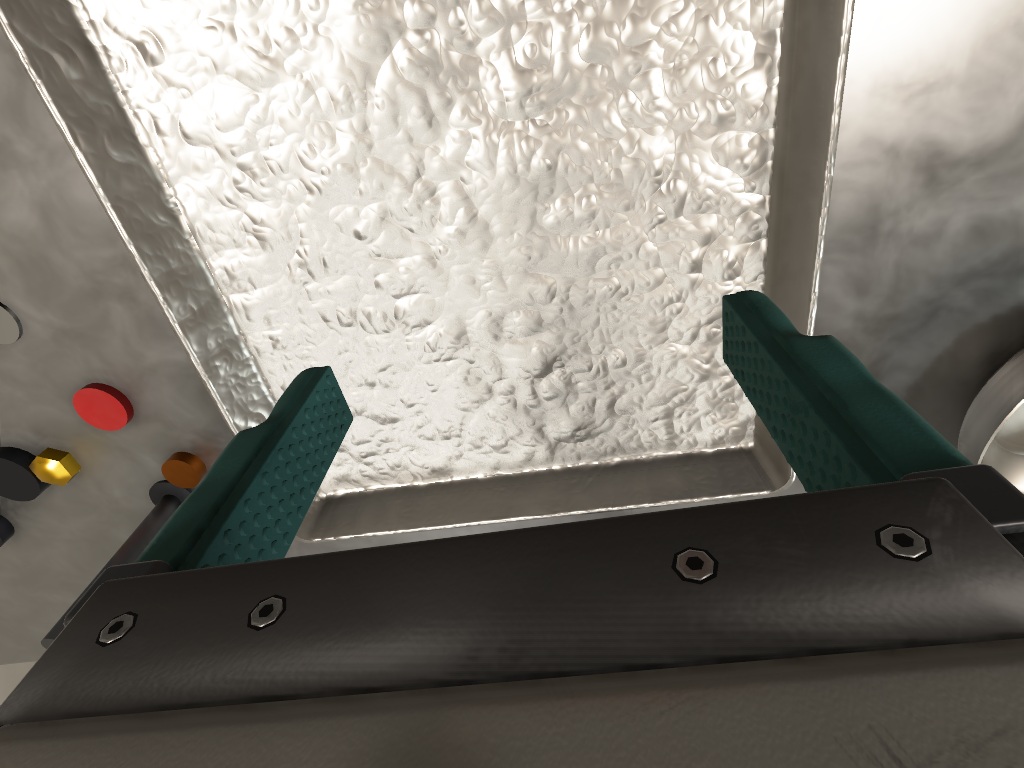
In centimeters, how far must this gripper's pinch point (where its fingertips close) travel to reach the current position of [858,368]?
8.2

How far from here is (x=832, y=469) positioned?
8.9 centimetres

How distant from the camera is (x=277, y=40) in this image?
1.192 ft

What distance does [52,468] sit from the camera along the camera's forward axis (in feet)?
1.842

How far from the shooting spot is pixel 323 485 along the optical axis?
0.580 meters

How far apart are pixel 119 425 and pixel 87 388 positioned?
0.047m

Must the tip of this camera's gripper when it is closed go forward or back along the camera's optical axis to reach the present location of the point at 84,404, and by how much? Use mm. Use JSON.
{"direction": "forward", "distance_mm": 375}

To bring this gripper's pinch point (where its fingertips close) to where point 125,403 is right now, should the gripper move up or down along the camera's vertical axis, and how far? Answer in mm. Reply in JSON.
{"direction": "down", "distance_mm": 26}

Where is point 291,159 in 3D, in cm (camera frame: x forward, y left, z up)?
(40.4, 16.9, 17.2)

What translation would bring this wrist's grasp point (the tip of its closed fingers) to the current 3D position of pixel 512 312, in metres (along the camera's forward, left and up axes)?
(0.311, 0.003, 0.056)

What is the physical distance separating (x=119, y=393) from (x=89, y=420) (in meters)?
0.048

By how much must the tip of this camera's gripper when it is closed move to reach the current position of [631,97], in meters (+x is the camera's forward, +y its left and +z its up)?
(0.221, -0.081, 0.196)

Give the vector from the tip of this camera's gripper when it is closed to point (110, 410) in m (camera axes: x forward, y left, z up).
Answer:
(0.378, 0.407, -0.033)

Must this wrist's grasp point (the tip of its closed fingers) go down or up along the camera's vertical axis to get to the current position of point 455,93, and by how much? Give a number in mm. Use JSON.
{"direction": "up", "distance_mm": 201}

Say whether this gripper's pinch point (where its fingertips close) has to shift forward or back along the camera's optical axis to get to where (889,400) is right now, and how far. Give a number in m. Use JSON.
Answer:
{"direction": "back", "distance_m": 0.062}

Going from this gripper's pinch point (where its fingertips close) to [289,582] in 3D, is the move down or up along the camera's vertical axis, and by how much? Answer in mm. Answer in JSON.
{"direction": "down", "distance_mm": 32}

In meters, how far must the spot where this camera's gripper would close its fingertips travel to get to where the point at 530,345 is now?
0.329

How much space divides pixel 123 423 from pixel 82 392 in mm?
46

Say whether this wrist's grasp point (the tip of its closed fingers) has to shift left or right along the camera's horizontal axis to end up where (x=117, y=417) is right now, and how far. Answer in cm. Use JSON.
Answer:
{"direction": "left", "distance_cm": 40.3}

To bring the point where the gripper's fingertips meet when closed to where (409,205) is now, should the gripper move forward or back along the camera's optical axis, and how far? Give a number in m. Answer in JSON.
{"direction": "forward", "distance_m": 0.266}
